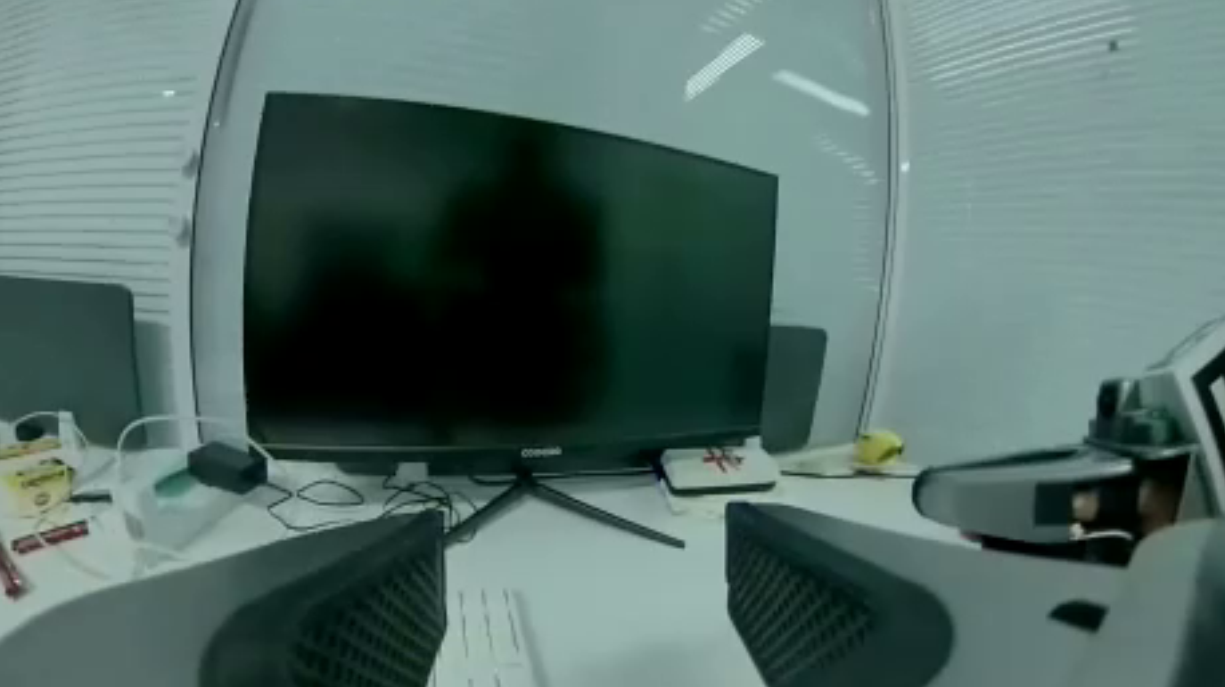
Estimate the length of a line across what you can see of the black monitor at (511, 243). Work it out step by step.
True size: about 36.9 cm
Edge pixels: (490, 468), (524, 119)
Size in the image = sqrt((524 - 490)^2 + (468 - 119)^2) = 351 px
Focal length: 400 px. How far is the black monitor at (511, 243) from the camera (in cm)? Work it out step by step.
Distance = focal length * true size / size in the image = 400 * 36.9 / 351 = 42.1 cm
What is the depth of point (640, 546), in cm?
43.7
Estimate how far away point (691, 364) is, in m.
0.484
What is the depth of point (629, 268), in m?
0.443
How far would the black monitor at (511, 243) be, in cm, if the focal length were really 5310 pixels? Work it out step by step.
Distance = focal length * true size / size in the image = 5310 * 36.9 / 351 = 558.2 cm
